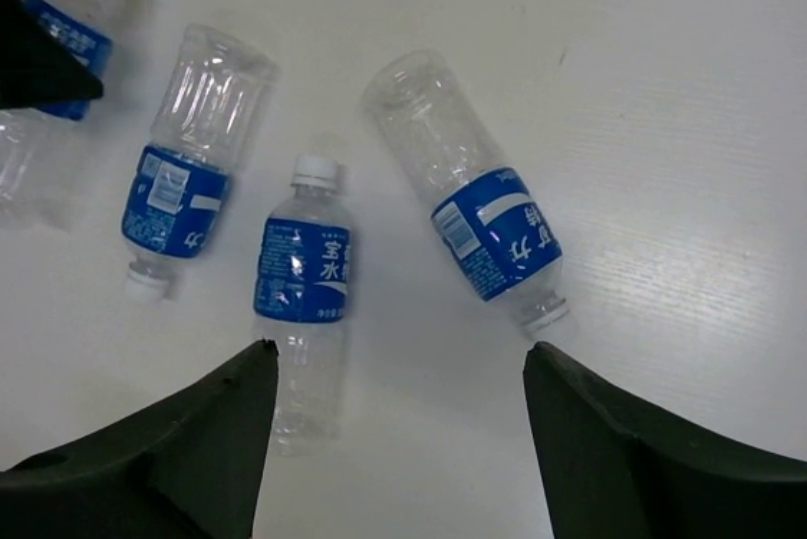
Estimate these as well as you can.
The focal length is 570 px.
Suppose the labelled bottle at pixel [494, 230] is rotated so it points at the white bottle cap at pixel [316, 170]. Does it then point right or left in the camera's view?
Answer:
Left.
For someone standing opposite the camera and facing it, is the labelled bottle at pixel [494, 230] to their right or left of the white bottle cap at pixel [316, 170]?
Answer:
Left.
